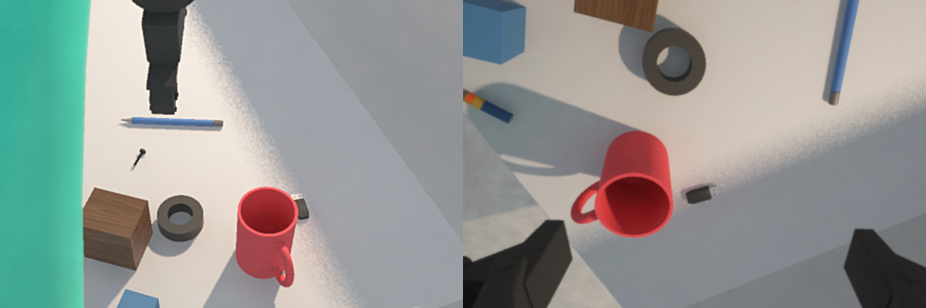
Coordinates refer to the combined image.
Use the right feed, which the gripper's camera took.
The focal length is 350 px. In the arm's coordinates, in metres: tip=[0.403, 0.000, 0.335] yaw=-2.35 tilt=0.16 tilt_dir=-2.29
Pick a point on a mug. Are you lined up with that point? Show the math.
Mug: at (633, 195)
Spot straight below the gripper: (668, 65)
Gap right in the image ≈ -0.042 m
Gap up in the image ≈ -0.128 m
Image right, in the arm's axes = (cos(yaw), sin(yaw)) = (cos(-2.35), sin(-2.35)) = (-0.703, -0.711)
Image up, in the arm's axes = (-sin(yaw), cos(yaw)) = (0.711, -0.703)
Move = gap right × image right + gap up × image up = -0.042 × (-0.703, -0.711) + (-0.128) × (0.711, -0.703) = (-0.061, 0.120) m
Goal = tip + move = (0.403, 0.000) + (-0.061, 0.120) = (0.342, 0.120) m
Length of the move = √((-0.061)² + 0.120²) = 0.135 m
Lined up (within 0.02 m)? 0.135 ≥ 0.02, so no
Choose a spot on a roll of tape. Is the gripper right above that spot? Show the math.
Roll of tape: at (686, 78)
Spot straight below the gripper: (668, 65)
Gap right in the image ≈ 0.016 m
Gap up in the image ≈ -0.009 m
Image right, in the arm's axes = (cos(yaw), sin(yaw)) = (cos(-2.35), sin(-2.35)) = (-0.703, -0.711)
Image up, in the arm's axes = (-sin(yaw), cos(yaw)) = (0.711, -0.703)
Move = gap right × image right + gap up × image up = 0.016 × (-0.703, -0.711) + (-0.009) × (0.711, -0.703) = (-0.018, -0.005) m
Goal = tip + move = (0.403, 0.000) + (-0.018, -0.005) = (0.385, -0.005) m
Length of the move = √((-0.018)² + (-0.005)²) = 0.019 m
Lined up (within 0.02 m)? 0.019 < 0.02, so yes
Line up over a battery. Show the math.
Battery: at (486, 107)
Spot straight below the gripper: (668, 65)
Gap right in the image ≈ -0.168 m
Gap up in the image ≈ -0.033 m
Image right, in the arm's axes = (cos(yaw), sin(yaw)) = (cos(-2.35), sin(-2.35)) = (-0.703, -0.711)
Image up, in the arm's axes = (-sin(yaw), cos(yaw)) = (0.711, -0.703)
Move = gap right × image right + gap up × image up = -0.168 × (-0.703, -0.711) + (-0.033) × (0.711, -0.703) = (0.095, 0.143) m
Goal = tip + move = (0.403, 0.000) + (0.095, 0.143) = (0.498, 0.143) m
Length of the move = √(0.095² + 0.143²) = 0.172 m
Lined up before the move (within 0.02 m)? 0.172 ≥ 0.02, so no
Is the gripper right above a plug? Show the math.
Plug: at (702, 194)
Spot straight below the gripper: (668, 65)
Gap right in the image ≈ 0.034 m
Gap up in the image ≈ -0.144 m
Image right, in the arm's axes = (cos(yaw), sin(yaw)) = (cos(-2.35), sin(-2.35)) = (-0.703, -0.711)
Image up, in the arm's axes = (-sin(yaw), cos(yaw)) = (0.711, -0.703)
Move = gap right × image right + gap up × image up = 0.034 × (-0.703, -0.711) + (-0.144) × (0.711, -0.703) = (-0.126, 0.077) m
Goal = tip + move = (0.403, 0.000) + (-0.126, 0.077) = (0.277, 0.077) m
Length of the move = √((-0.126)² + 0.077²) = 0.148 m
Lined up (within 0.02 m)? 0.148 ≥ 0.02, so no
